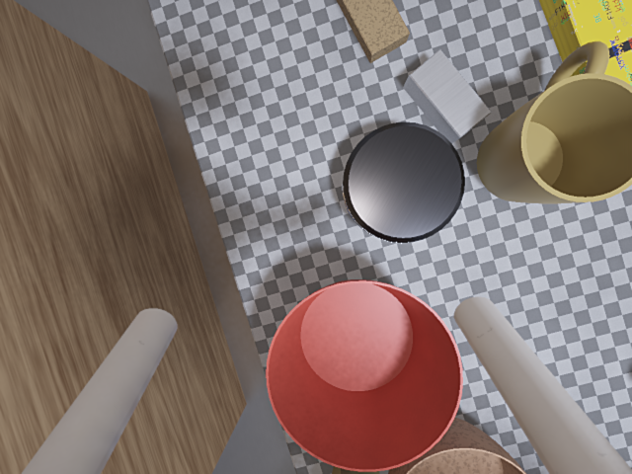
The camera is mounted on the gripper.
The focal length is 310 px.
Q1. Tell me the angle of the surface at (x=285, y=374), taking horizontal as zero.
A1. 80°.

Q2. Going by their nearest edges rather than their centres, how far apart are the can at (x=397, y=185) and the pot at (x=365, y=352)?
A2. 30mm.

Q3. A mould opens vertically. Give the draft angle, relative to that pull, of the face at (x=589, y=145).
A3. 4°.

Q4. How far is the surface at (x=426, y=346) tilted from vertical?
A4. 11°.

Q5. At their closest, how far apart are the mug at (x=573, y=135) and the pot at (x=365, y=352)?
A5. 94mm.

